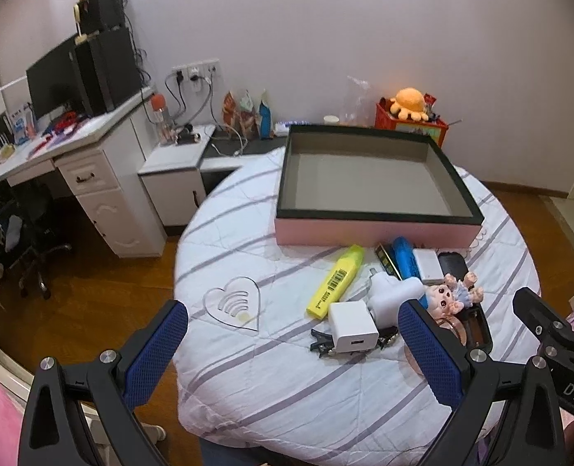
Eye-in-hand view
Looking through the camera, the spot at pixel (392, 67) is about 974 millimeters away.
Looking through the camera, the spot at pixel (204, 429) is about 236 millimeters away.
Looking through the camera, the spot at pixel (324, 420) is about 184 millimeters away.
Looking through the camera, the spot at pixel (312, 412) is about 191 millimeters away.
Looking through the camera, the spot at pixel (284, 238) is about 321 millimeters away.
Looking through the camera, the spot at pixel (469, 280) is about 217 millimeters away.
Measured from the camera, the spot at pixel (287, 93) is 1116 millimeters away.
